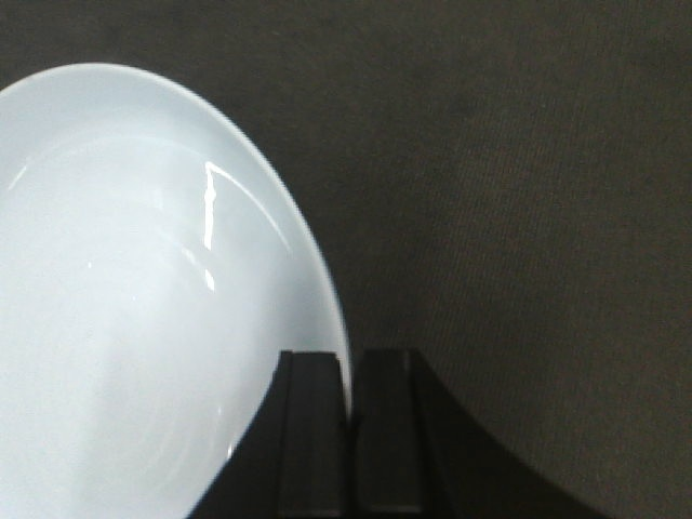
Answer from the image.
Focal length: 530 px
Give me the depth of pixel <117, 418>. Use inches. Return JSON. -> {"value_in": 6.3}
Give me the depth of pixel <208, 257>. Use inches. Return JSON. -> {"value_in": 6.2}
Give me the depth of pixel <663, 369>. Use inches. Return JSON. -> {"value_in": 10.4}
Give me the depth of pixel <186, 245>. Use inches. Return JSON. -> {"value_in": 6.3}
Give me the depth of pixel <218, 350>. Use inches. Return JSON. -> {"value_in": 6.1}
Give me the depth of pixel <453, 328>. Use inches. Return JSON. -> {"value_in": 10.6}
